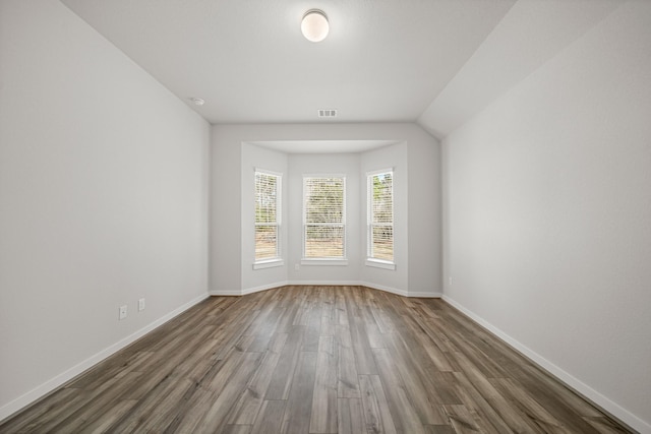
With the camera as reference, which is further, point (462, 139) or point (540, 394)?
point (462, 139)

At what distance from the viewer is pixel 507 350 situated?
2.66 m

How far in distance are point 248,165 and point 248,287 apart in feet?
6.77

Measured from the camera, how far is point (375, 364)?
7.77ft

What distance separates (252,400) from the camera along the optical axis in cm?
188

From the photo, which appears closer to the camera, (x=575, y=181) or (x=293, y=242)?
(x=575, y=181)

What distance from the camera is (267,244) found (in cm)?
516

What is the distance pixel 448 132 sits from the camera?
4258 millimetres

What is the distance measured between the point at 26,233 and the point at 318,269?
13.5 ft

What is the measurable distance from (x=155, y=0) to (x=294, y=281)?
442 centimetres

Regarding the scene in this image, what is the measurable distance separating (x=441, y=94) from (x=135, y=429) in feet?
13.8

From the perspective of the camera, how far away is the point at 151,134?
10.2 ft

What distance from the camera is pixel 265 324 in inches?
129

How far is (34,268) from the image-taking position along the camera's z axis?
187 cm

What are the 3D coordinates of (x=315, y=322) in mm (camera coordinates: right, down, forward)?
(-115, 1257, 3352)

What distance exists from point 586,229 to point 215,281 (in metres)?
4.56

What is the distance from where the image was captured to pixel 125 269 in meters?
2.71

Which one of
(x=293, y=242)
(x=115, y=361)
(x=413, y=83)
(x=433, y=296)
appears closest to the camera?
(x=115, y=361)

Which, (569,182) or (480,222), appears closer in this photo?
(569,182)

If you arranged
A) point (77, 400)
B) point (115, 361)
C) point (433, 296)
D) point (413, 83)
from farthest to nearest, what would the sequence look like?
point (433, 296) → point (413, 83) → point (115, 361) → point (77, 400)

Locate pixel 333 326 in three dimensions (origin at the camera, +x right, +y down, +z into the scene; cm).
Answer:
(9, 126, 322)

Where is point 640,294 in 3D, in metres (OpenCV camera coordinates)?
(1.83, 0.45, 1.64)

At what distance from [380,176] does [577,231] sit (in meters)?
3.33
